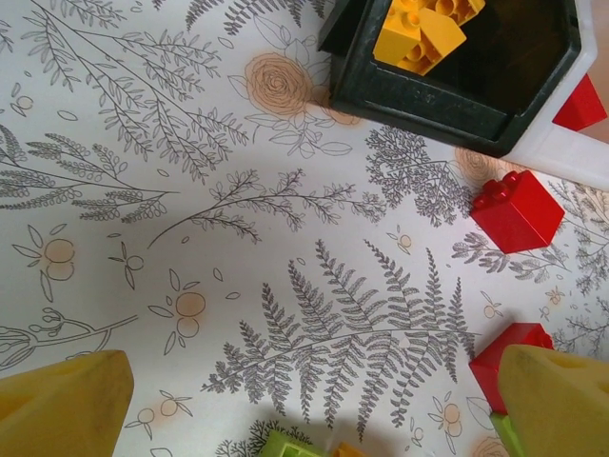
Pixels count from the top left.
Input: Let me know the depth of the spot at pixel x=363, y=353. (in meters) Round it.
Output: Approx. 0.19 meters.
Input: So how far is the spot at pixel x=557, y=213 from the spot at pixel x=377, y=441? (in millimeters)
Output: Approx. 173 millimeters.
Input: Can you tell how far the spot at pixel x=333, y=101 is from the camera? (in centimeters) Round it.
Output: Approx. 19 centimeters.
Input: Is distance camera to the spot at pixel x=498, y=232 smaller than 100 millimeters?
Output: No.
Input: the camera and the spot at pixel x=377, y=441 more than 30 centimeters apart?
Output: No.
